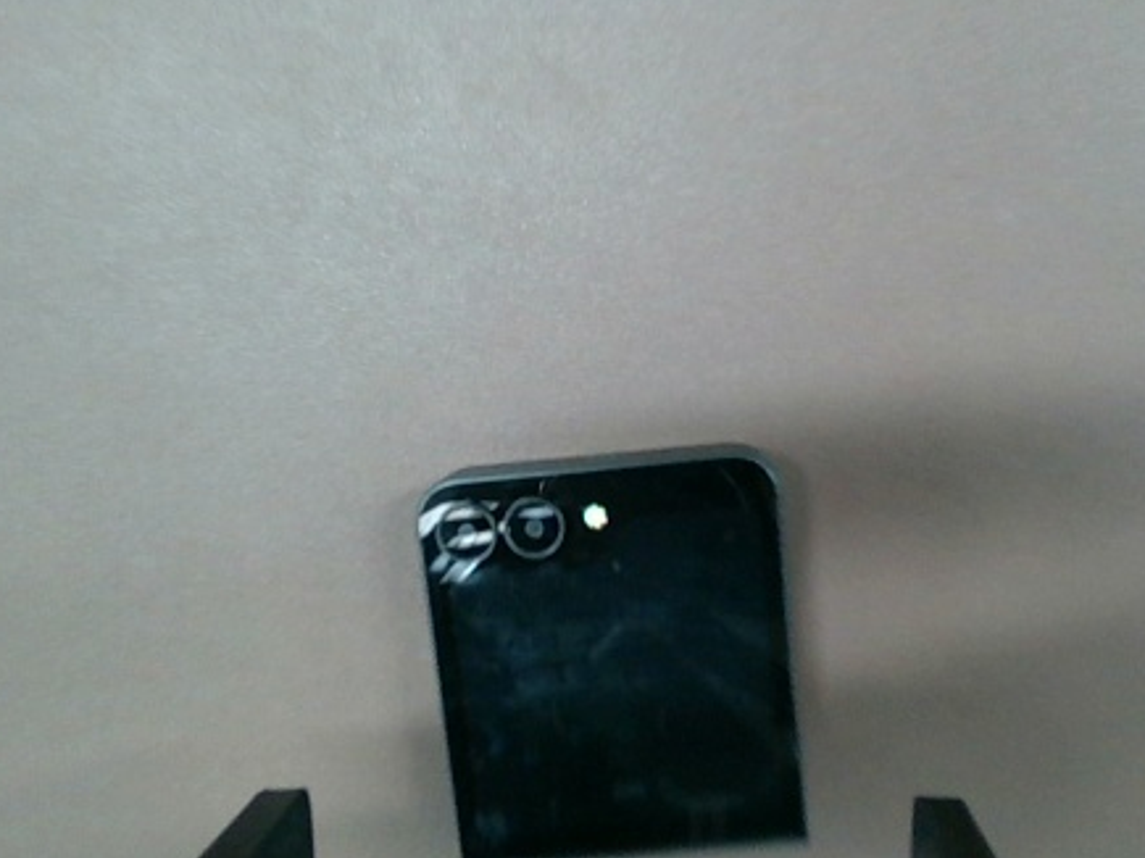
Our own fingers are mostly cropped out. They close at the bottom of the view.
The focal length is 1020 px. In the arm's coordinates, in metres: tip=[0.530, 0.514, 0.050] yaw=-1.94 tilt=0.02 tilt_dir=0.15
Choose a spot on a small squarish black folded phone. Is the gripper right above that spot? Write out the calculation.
Small squarish black folded phone: at (619, 659)
Where the gripper would land: (635, 720)
Offset right in the picture ≈ -0.003 m
Offset up in the picture ≈ 0.013 m
Picture right, in the arm's axes = (cos(yaw), sin(yaw)) = (cos(-1.94), sin(-1.94)) = (-0.361, -0.933)
Picture up, in the arm's axes = (-sin(yaw), cos(yaw)) = (0.933, -0.361)
Move = offset right × picture right + offset up × picture up = -0.003 × (-0.361, -0.933) + 0.013 × (0.933, -0.361) = (0.013, -0.002) m
Goal = tip + move = (0.530, 0.514) + (0.013, -0.002) = (0.543, 0.512) m
Distance to move = √(0.013² + (-0.002)²) = 0.013 m
Lined up (within 0.02 m)? 0.013 < 0.02, so yes
